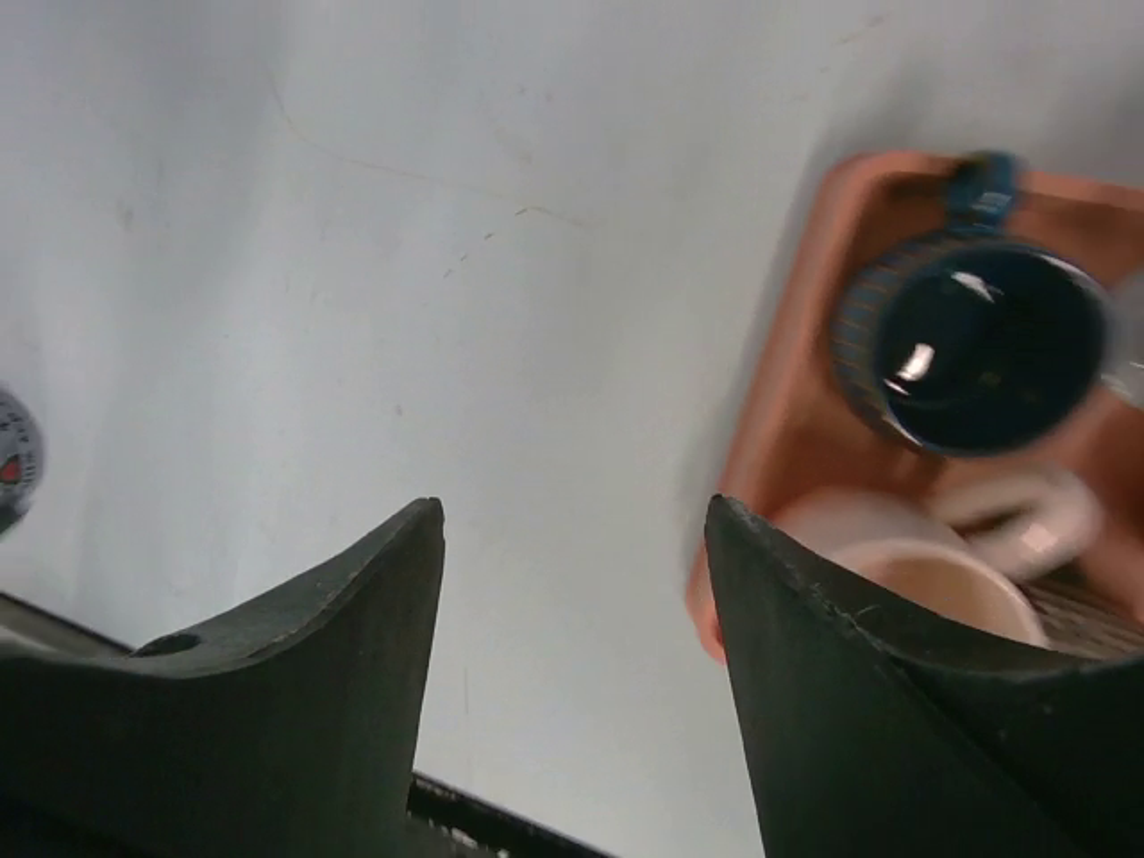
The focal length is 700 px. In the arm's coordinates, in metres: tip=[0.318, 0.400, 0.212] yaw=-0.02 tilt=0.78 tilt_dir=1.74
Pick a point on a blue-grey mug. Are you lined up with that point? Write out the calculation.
Blue-grey mug: pixel (971, 335)
Spot straight below the gripper: (653, 418)
Error right in the image ≈ 0.129 m
Error up in the image ≈ 0.038 m
Image right, in the arm's axes = (cos(yaw), sin(yaw)) = (cos(-0.02), sin(-0.02)) = (1.000, -0.020)
Image up, in the arm's axes = (-sin(yaw), cos(yaw)) = (0.020, 1.000)
Move = error right × image right + error up × image up = 0.129 × (1.000, -0.020) + 0.038 × (0.020, 1.000) = (0.130, 0.035) m
Goal = tip + move = (0.318, 0.400) + (0.130, 0.035) = (0.448, 0.435) m
Distance to move = √(0.130² + 0.035²) = 0.135 m
Lined up (within 0.02 m)? 0.135 ≥ 0.02, so no
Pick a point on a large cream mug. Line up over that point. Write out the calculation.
Large cream mug: pixel (903, 546)
Spot straight below the gripper: (653, 418)
Error right in the image ≈ 0.089 m
Error up in the image ≈ -0.029 m
Image right, in the arm's axes = (cos(yaw), sin(yaw)) = (cos(-0.02), sin(-0.02)) = (1.000, -0.020)
Image up, in the arm's axes = (-sin(yaw), cos(yaw)) = (0.020, 1.000)
Move = error right × image right + error up × image up = 0.089 × (1.000, -0.020) + (-0.029) × (0.020, 1.000) = (0.088, -0.031) m
Goal = tip + move = (0.318, 0.400) + (0.088, -0.031) = (0.406, 0.369) m
Distance to move = √(0.088² + (-0.031)²) = 0.093 m
Lined up before moving (within 0.02 m)? 0.093 ≥ 0.02, so no
